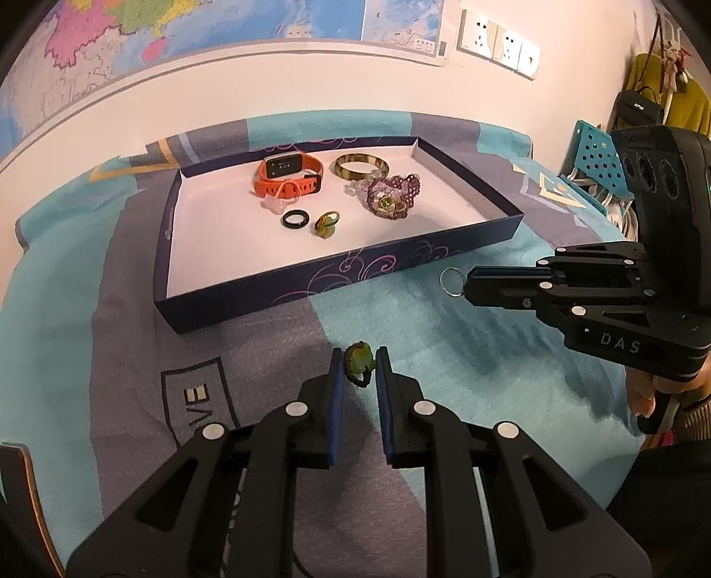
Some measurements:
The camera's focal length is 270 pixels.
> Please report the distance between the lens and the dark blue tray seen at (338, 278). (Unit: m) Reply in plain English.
It's roughly 0.169 m from the lens.
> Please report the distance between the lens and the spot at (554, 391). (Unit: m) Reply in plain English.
It's roughly 0.138 m from the lens.
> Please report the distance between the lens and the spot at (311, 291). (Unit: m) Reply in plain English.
It's roughly 0.167 m from the lens.
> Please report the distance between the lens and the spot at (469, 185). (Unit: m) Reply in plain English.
It's roughly 0.271 m from the lens.
